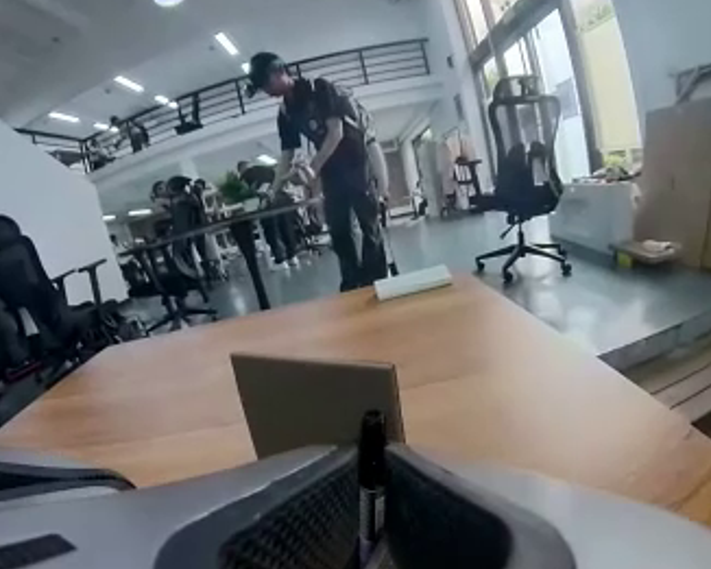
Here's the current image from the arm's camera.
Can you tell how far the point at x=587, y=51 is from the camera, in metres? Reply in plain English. It's about 2.3 meters away.
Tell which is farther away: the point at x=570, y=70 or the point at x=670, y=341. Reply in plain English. The point at x=570, y=70 is farther.
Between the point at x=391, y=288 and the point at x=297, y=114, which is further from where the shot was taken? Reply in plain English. My answer is the point at x=297, y=114.
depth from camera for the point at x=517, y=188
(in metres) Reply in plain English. I'd estimate 1.8 meters.
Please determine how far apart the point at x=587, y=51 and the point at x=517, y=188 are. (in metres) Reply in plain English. That's roughly 2.1 meters.
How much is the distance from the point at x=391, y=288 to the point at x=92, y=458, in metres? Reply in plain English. Around 0.6 meters.
